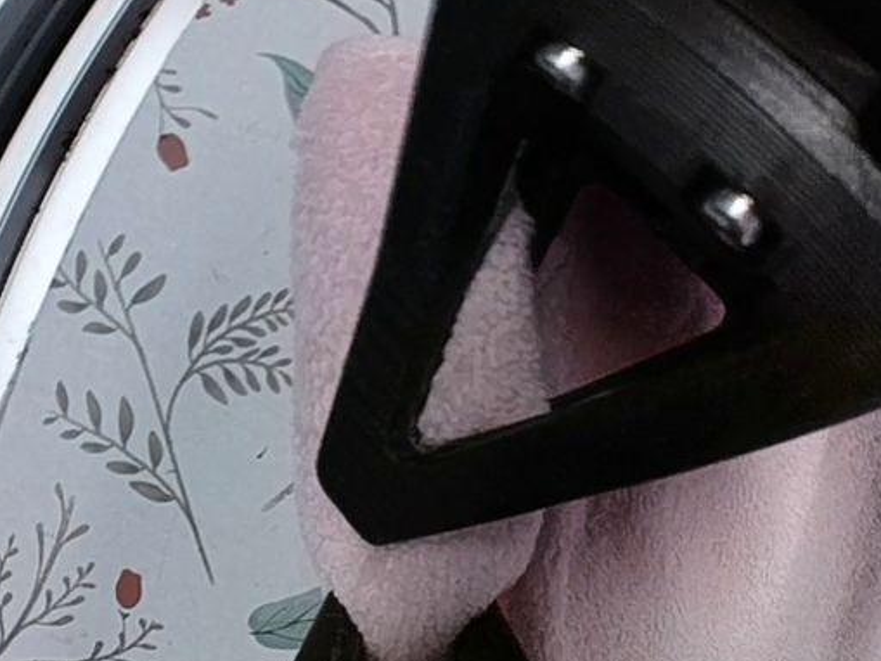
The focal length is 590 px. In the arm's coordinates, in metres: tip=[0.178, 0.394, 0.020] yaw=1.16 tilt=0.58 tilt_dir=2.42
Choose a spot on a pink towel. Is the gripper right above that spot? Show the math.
Pink towel: pixel (767, 589)
Going straight down, the gripper lands at: (395, 582)
Offset right in the image: about 0.083 m
Offset up in the image: about -0.012 m
Image right, in the arm's axes = (cos(yaw), sin(yaw)) = (cos(1.16), sin(1.16)) = (0.399, 0.917)
Image up, in the arm's axes = (-sin(yaw), cos(yaw)) = (-0.917, 0.399)
Move = offset right * image right + offset up * image up = 0.083 * (0.399, 0.917) + (-0.012) * (-0.917, 0.399) = (0.044, 0.071) m
Target = tip + move = (0.178, 0.394) + (0.044, 0.071) = (0.222, 0.465) m
Distance to move = sqrt(0.044^2 + 0.071^2) = 0.084 m
Lined up (within 0.02 m)? 0.084 >= 0.02, so no
